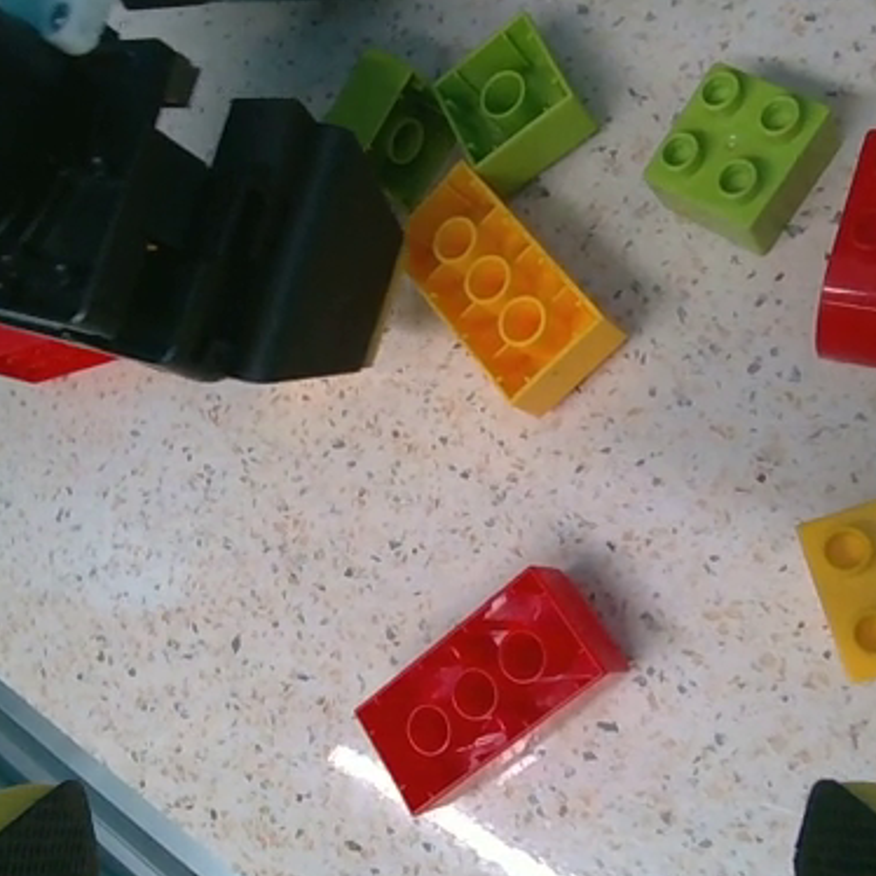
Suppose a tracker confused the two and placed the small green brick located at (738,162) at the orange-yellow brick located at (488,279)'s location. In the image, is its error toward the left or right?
left
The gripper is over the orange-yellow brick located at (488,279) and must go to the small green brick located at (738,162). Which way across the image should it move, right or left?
right
